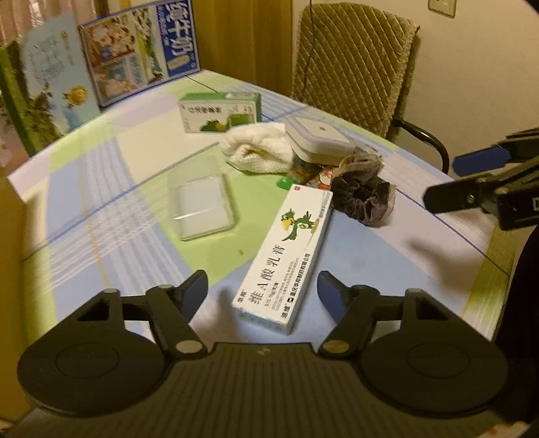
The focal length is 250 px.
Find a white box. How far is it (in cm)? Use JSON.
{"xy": [268, 298], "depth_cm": 15.6}
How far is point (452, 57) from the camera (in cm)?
45.4
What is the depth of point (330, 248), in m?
0.213
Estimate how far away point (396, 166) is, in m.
0.288
